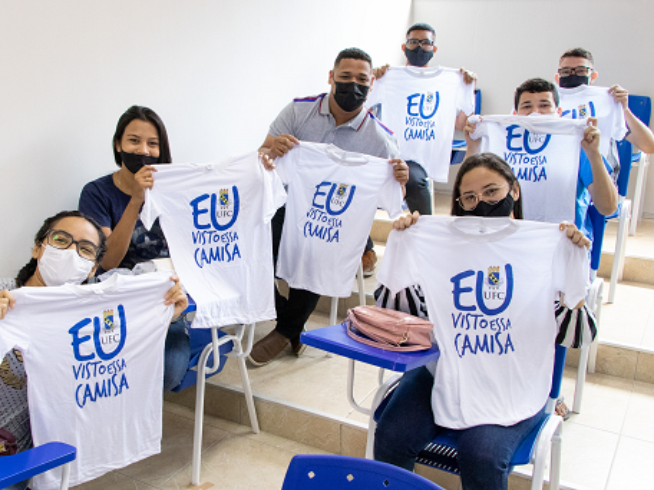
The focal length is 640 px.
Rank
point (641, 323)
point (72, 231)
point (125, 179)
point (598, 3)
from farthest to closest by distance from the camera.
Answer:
point (598, 3) → point (641, 323) → point (125, 179) → point (72, 231)

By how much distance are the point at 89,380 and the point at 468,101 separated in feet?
10.1

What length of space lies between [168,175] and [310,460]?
5.23 ft

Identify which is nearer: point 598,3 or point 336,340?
point 336,340

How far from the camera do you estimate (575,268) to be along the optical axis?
2045 millimetres

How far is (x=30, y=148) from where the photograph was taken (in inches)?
104

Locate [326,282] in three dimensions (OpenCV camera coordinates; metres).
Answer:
(-0.01, 0.18, 3.05)

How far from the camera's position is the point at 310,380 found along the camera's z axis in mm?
3201

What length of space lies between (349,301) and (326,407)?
1134 millimetres

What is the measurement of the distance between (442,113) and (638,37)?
2365 mm

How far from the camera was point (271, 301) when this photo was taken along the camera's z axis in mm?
2792

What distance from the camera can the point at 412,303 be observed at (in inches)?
87.9

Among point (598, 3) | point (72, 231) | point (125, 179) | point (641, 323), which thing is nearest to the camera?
point (72, 231)

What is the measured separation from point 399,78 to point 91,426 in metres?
3.02

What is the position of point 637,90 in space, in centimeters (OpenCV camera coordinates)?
(255, -127, 547)

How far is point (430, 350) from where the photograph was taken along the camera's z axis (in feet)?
6.53

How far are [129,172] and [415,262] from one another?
1.35 meters

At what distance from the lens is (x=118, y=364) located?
193 centimetres

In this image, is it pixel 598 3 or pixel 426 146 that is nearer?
pixel 426 146

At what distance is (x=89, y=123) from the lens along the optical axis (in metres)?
2.91

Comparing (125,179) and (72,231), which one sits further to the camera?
(125,179)

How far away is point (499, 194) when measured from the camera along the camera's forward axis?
2246mm

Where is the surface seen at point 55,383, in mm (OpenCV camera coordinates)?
(-787, 401, 1789)
